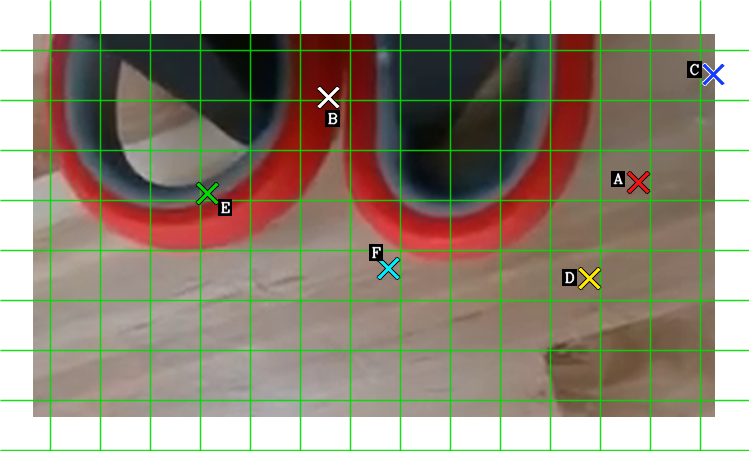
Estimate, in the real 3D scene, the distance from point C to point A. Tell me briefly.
Roughly 16 millimeters in a straight line.
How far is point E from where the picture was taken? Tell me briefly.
Roughly 104 millimeters from the viewpoint.
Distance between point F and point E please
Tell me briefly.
My estimate is 26 millimeters.
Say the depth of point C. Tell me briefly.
Somewhere near 104 millimeters.
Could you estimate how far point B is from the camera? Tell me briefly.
Looks like 102 millimeters.
